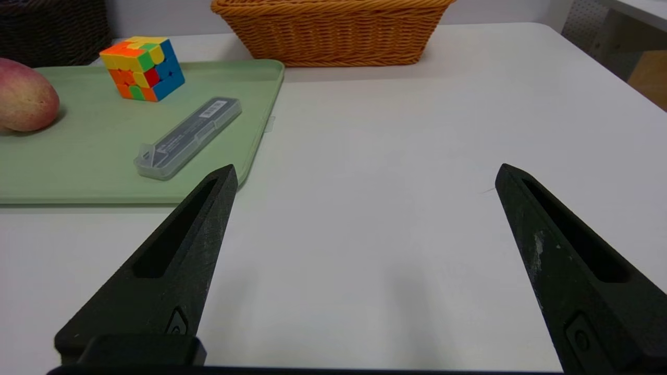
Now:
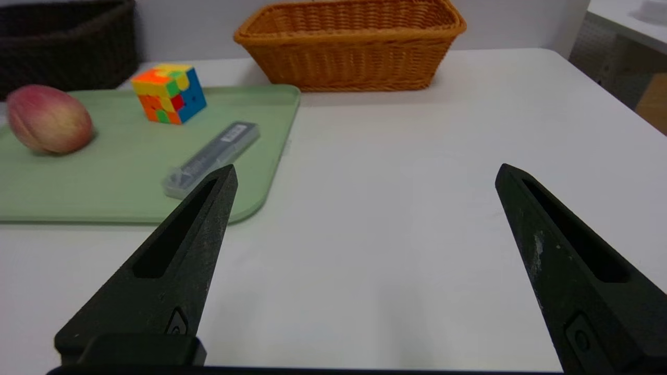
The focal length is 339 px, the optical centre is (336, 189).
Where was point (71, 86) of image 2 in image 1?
[34, 61]
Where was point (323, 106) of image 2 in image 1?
[309, 81]
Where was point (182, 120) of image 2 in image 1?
[158, 96]
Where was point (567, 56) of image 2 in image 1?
[560, 31]
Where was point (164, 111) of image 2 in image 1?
[138, 86]
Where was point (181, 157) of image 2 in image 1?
[156, 135]
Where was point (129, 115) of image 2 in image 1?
[101, 92]
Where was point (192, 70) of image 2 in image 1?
[166, 41]
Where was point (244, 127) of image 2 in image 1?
[224, 103]
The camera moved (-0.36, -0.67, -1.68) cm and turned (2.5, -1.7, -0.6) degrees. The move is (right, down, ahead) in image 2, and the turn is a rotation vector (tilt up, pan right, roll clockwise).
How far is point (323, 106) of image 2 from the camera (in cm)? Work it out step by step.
Match in image 1: (309, 81)
Lens distortion: small
With the camera's turn undone = (309, 81) rotated by (-2.5, 1.7, 0.6) degrees = (320, 97)
Shift in y = 97 - 106 = -9 px, too small to triangulate
Depth ≈ 44.5 cm
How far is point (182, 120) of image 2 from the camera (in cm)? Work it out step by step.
Match in image 1: (158, 96)
Lens distortion: small
With the camera's turn undone = (158, 96) rotated by (-2.5, 1.7, 0.6) degrees = (173, 111)
Shift in x = 173 - 182 = -9 px, too small to triangulate
Depth ≈ 42.6 cm
